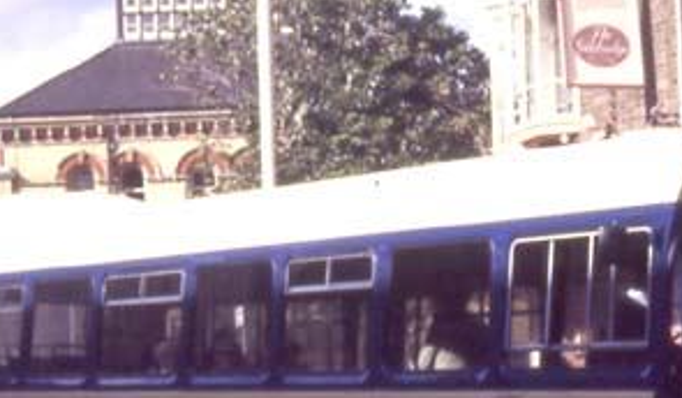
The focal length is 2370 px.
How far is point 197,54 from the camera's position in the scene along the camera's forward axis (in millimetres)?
58790

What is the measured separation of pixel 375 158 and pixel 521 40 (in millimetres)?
27222

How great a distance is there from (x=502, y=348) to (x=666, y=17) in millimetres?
12415

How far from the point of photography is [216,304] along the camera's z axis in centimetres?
1769

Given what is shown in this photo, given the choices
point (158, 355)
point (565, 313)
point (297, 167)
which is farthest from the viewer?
point (297, 167)

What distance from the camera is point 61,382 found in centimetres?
1968

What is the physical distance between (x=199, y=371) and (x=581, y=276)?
15.5ft

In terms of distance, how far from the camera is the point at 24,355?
66.9 ft

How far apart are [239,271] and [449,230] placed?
2.66 m

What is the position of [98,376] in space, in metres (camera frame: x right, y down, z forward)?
(-1.97, 1.44, 19.21)

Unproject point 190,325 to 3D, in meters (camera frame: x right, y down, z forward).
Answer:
(-1.15, 0.96, 18.08)

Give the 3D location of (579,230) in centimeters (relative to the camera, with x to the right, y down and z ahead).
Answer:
(140, 18, 1399)

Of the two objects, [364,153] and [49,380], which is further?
[364,153]

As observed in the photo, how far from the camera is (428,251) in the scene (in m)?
15.4

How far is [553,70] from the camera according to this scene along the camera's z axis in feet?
94.4

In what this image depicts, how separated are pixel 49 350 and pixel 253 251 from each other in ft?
11.2

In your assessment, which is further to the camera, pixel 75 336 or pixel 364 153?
pixel 364 153

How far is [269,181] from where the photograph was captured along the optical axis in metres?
26.8

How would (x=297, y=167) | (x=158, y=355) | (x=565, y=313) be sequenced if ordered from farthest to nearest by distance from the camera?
(x=297, y=167) > (x=158, y=355) > (x=565, y=313)

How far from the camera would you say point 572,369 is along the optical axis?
13.9 meters

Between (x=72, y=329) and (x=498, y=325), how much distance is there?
6.03 m

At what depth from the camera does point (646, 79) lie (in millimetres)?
26826
